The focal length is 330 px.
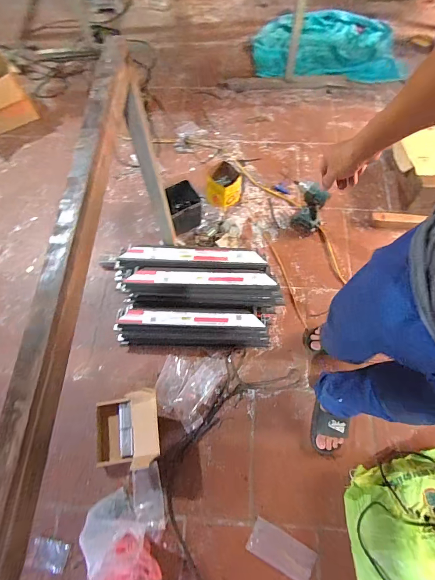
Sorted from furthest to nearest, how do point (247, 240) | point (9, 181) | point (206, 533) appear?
point (9, 181)
point (247, 240)
point (206, 533)

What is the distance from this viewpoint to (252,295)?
1.147 metres

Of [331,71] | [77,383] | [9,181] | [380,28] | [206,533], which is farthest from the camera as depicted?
[380,28]

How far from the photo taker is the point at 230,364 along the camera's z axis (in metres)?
1.214

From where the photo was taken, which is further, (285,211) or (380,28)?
(380,28)

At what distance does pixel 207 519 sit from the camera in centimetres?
103.1

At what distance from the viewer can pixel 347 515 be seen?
990mm

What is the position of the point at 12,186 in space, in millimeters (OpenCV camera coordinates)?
(-982, -496, 1568)

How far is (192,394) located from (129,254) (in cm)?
55.0

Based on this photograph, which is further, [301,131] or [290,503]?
[301,131]

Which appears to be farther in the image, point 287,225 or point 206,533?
point 287,225

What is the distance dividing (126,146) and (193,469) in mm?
1441

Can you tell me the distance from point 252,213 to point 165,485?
3.640 ft

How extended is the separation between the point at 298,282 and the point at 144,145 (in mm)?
797

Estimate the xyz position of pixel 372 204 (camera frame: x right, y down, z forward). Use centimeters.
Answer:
(70.9, -39.1, 150.5)

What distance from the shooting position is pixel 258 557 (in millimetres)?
981

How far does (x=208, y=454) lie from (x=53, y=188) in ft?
4.436

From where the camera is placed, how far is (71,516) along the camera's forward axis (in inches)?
41.18

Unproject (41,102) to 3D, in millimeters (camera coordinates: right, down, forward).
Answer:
(-948, -1009, 1769)

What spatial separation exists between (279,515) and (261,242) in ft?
3.234

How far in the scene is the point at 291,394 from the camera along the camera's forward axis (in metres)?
1.161

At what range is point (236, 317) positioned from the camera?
1.152 metres

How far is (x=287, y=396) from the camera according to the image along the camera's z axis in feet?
3.805
